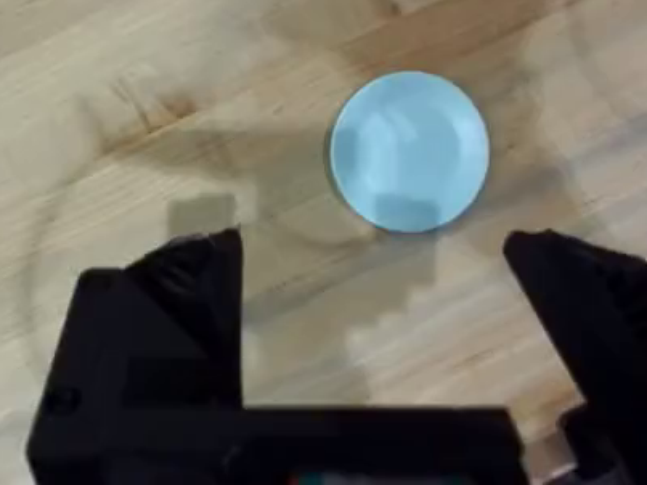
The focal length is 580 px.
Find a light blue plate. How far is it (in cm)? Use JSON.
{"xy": [410, 140], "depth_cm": 42.2}
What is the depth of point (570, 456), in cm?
43.8
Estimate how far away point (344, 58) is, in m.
0.424
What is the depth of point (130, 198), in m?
0.418
